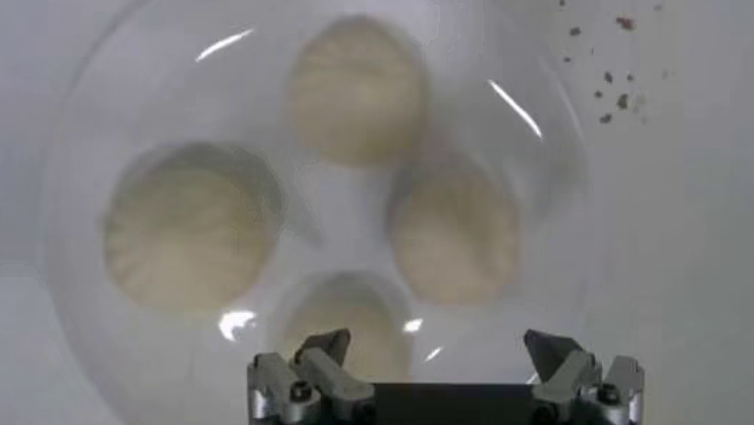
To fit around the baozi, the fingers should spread 8.5 cm.
